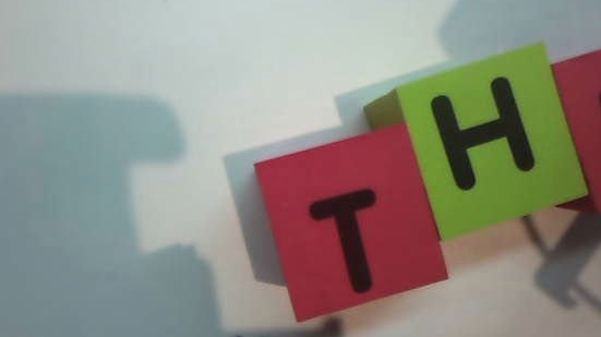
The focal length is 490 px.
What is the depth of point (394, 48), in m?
0.207
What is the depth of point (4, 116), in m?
0.196
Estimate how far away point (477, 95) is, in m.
0.158
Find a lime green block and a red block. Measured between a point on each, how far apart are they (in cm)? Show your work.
Lime green block: pixel (504, 191), depth ≈ 15.8 cm
Red block: pixel (347, 202), depth ≈ 15.4 cm
Gap in the image plane ≈ 5.0 cm
Depth gap = 15.8 − 15.4 = 0.4 cm
Straight-line distance = √(gap in the image plane² + depth gap²) = √(5.0² + 0.4²) = 5.0 cm
